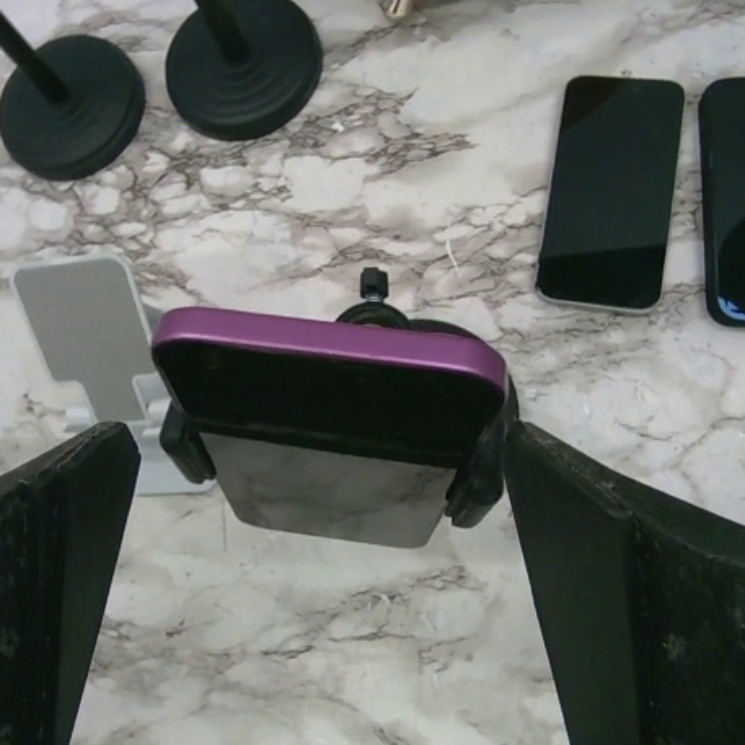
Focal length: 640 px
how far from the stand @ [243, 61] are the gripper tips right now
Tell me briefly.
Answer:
Close to 36.3 cm.
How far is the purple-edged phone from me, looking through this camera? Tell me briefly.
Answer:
I'd say 14.6 cm.
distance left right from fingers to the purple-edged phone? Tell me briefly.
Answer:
Something like 0.4 cm right.
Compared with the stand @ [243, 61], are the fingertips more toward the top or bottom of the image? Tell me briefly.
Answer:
The fingertips are nearer the bottom of the image than the stand @ [243, 61].
